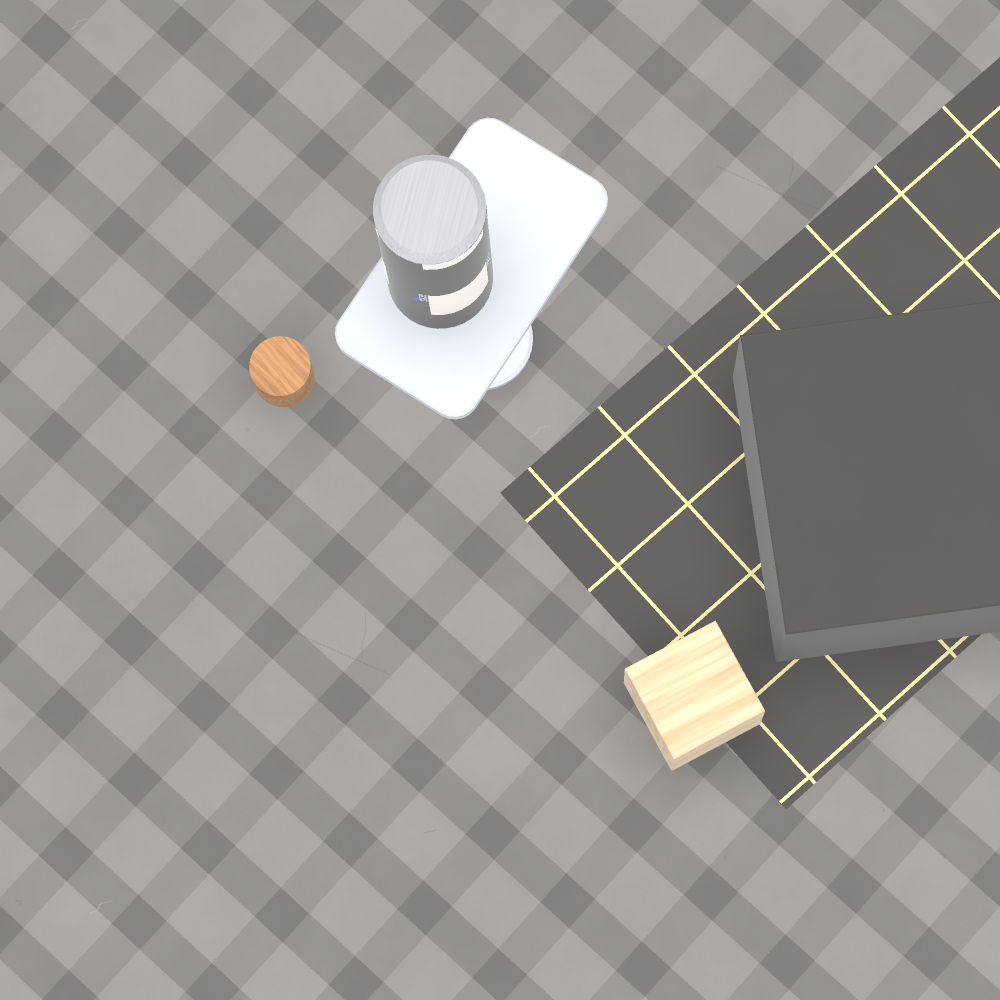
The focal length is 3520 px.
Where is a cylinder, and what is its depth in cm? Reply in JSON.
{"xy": [281, 371], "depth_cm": 190.1}
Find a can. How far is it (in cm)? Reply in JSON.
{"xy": [434, 240], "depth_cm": 163.7}
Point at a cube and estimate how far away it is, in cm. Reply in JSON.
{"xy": [693, 695], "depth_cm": 183.5}
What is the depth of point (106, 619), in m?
1.905
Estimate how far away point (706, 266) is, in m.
1.935
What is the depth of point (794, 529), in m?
1.807
